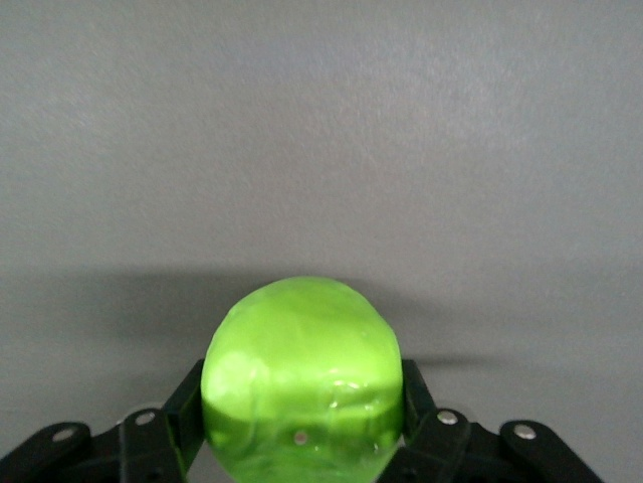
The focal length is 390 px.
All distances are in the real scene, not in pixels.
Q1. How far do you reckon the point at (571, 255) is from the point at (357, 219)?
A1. 4.1in.

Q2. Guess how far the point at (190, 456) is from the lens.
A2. 5.0in.

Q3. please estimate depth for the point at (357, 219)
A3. 7.1in.

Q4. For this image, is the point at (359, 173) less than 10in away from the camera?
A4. Yes.

